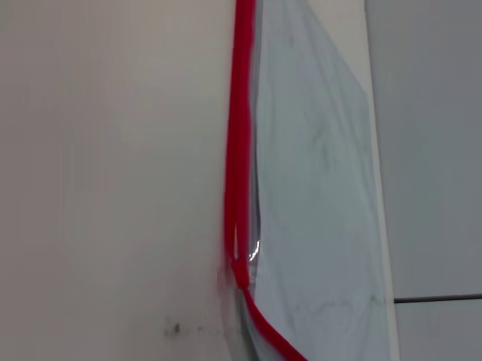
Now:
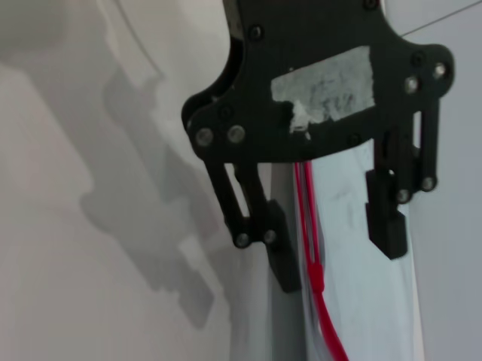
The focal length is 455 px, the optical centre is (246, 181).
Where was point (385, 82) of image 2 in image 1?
out of view
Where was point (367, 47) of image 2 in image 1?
out of view
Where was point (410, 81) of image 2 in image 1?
out of view
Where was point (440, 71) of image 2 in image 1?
out of view
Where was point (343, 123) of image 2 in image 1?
out of view
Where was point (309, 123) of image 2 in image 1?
out of view
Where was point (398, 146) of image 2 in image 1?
out of view
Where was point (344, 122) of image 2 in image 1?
out of view
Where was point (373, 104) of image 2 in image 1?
out of view
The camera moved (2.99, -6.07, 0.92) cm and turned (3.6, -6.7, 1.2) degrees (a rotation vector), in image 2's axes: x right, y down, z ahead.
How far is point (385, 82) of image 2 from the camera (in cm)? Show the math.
Same point in image 1: out of view, so can't triangulate
Estimated depth ≈ 13.3 cm
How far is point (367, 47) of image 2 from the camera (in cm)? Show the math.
Same point in image 1: out of view, so can't triangulate
Estimated depth ≈ 12.8 cm
